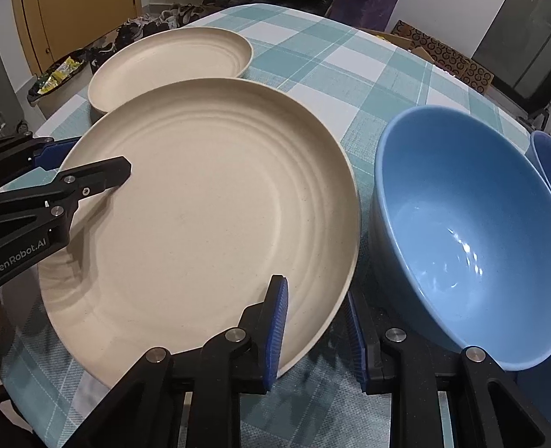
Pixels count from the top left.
Prompt: Tell me which of the point at (445, 207) and the point at (115, 286) sits nearer to the lens. Answer in JSON.
Response: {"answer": "point at (115, 286)"}

Prompt: Tell me which of the point at (380, 391) and the point at (511, 279) sits nearer to the lens. Answer in JSON.
Response: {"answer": "point at (380, 391)"}

Prompt: From where this photo was taken, how far away is the point at (433, 290) in metres? Answer in JSON.
Response: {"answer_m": 0.165}

Prompt: Find the distance between the point at (207, 263) and the camera. I need it in metres. Answer in JSON.
Response: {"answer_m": 0.147}

Prompt: Let me know the depth of the point at (177, 211). I need it in metres. Answer in JSON.
Response: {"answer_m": 0.159}

